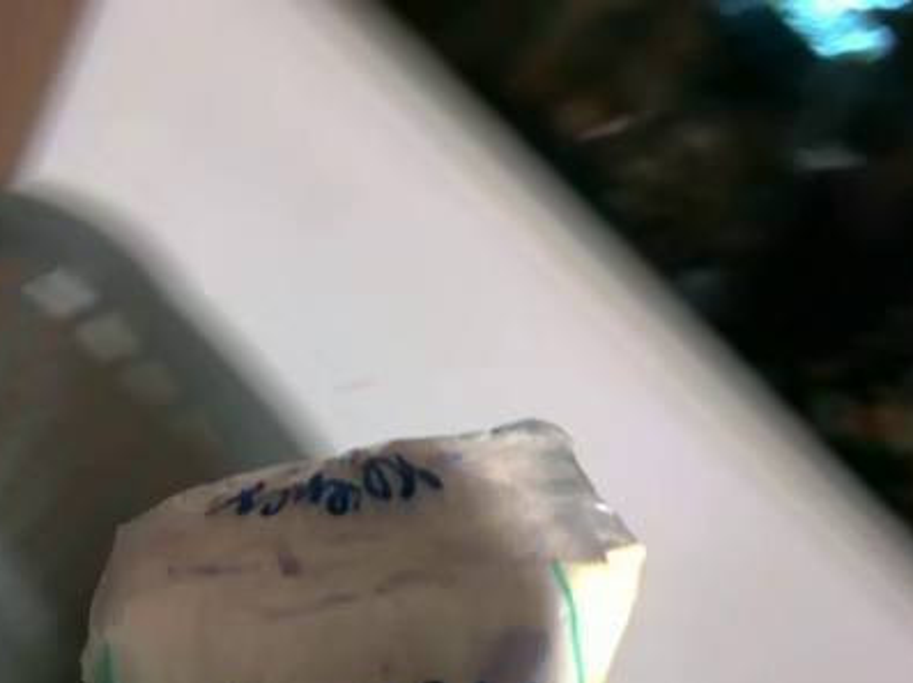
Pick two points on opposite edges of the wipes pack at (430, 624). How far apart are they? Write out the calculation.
Actual size ~ 5.2 cm
Endpoints: (90, 624), (624, 624)
Apparent size = 624 - 90 = 534 px
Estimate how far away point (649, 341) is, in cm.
51.9
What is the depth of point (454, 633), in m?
0.065
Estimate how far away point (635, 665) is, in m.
0.628
